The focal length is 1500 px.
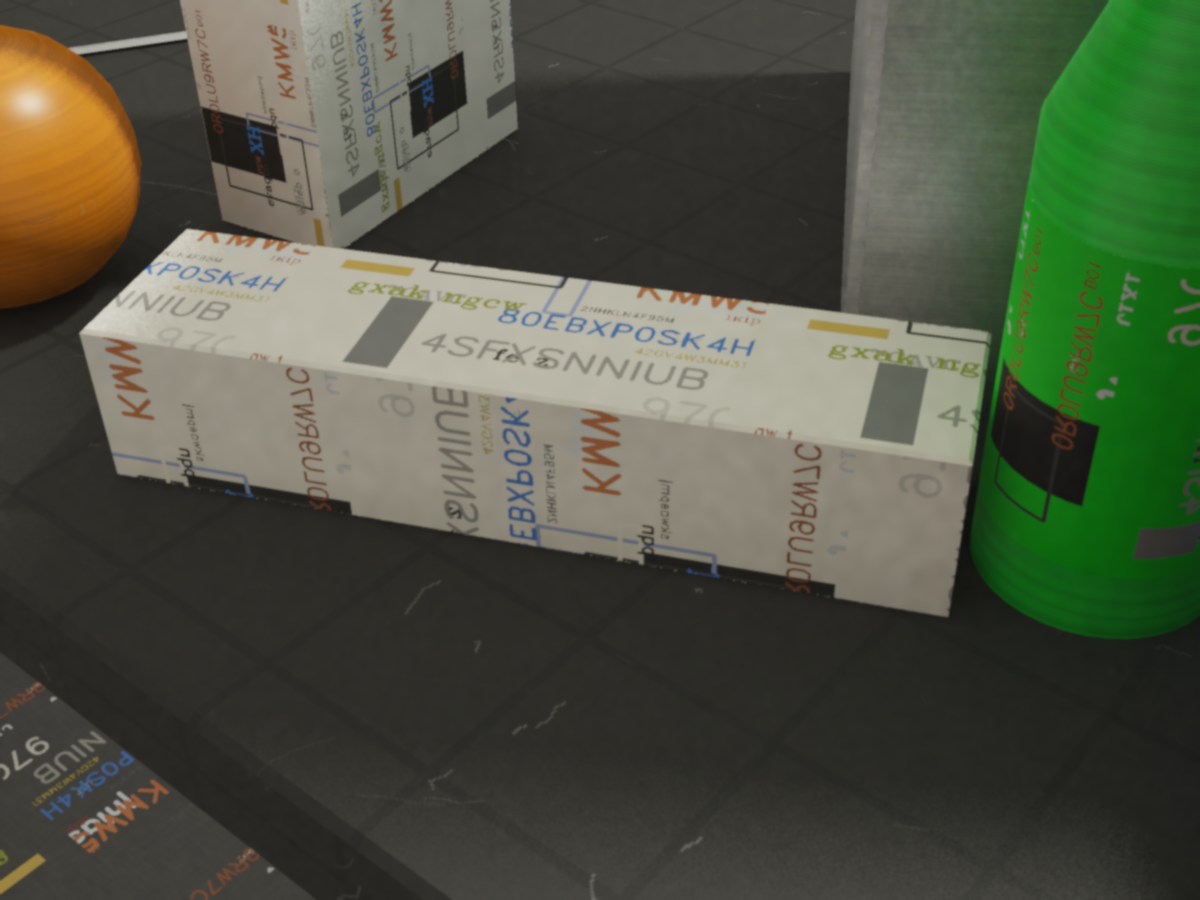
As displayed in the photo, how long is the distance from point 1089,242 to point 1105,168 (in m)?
0.013

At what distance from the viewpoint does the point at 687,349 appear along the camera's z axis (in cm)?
29.3

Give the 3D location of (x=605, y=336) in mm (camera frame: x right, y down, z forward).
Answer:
(1, -23, 298)

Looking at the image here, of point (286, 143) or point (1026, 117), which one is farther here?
point (286, 143)

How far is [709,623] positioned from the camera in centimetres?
28.6

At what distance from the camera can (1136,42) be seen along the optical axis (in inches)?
8.93

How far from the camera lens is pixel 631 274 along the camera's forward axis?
391 millimetres

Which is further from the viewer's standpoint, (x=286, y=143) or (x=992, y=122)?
(x=286, y=143)

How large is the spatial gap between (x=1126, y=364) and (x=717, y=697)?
9.1 cm

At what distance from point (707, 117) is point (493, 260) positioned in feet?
0.350

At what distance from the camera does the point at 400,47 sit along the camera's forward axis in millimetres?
400

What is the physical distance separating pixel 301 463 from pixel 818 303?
5.56 inches

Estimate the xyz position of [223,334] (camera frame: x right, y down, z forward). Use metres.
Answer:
(-0.076, -0.023, 0.301)

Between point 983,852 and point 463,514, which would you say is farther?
point 463,514

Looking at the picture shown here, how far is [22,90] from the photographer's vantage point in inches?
13.66

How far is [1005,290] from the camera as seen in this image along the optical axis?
0.318 m

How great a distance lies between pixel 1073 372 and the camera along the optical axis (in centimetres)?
25.3

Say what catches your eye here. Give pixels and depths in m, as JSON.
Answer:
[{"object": "box", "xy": [552, 412], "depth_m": 0.282}]
